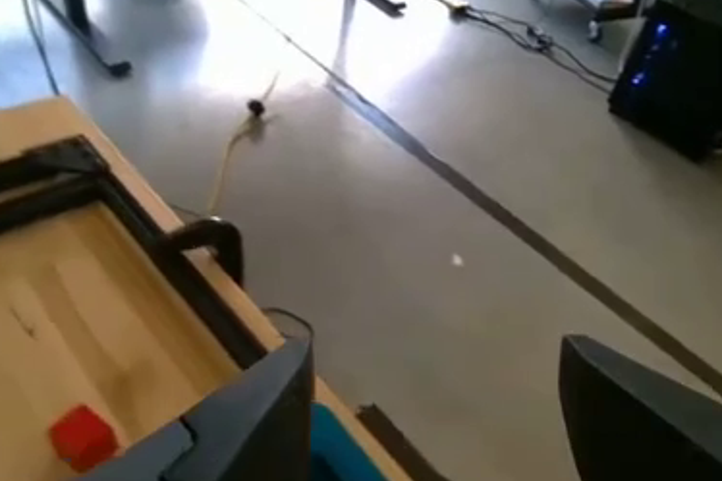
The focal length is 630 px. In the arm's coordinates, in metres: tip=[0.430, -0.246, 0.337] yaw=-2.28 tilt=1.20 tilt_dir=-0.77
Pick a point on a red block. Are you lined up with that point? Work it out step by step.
Red block: pixel (83, 435)
Where the gripper would land if it went straight down: below the image
Error right in the image ≈ -0.164 m
Error up in the image ≈ 0.157 m
Image right, in the arm's axes = (cos(yaw), sin(yaw)) = (cos(-2.28), sin(-2.28)) = (-0.651, -0.759)
Image up, in the arm's axes = (-sin(yaw), cos(yaw)) = (0.759, -0.651)
Move = error right · image right + error up · image up = -0.164 · (-0.651, -0.759) + 0.157 · (0.759, -0.651) = (0.226, 0.022) m
Goal = tip + move = (0.430, -0.246) + (0.226, 0.022) = (0.656, -0.224) m
Distance to move = √(0.226² + 0.022²) = 0.227 m
Lined up (within 0.02 m)? 0.227 ≥ 0.02, so no
